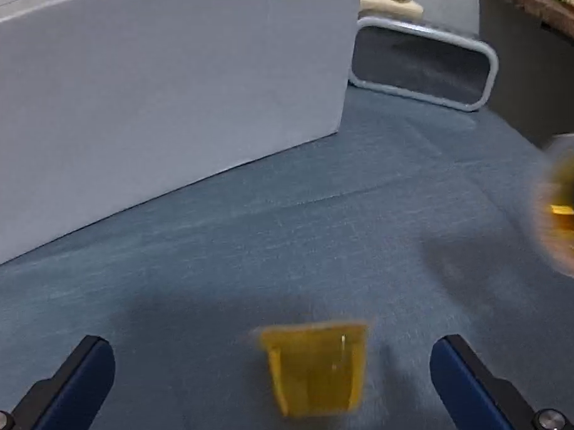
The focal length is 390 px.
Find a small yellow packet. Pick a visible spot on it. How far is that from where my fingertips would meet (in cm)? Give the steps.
Where the fingertips would meet: pixel (274, 327), depth ~ 13.1 cm
Small yellow packet: pixel (318, 360), depth ~ 12.8 cm
Forward = object depth - fingertip depth = 12.8 - 13.1 = -0.3 cm
Right of the fingertips ~ 1.5 cm
Down from the fingertips ~ 1.2 cm
Straight-line distance = sqrt(forward**2 + right**2 + down**2) = sqrt((-0.3)**2 + 1.5**2 + 1.2**2) = 1.9 cm
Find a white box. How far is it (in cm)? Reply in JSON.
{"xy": [78, 86], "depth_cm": 14.3}
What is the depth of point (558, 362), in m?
0.146
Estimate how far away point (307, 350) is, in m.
0.127
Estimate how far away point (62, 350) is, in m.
0.143
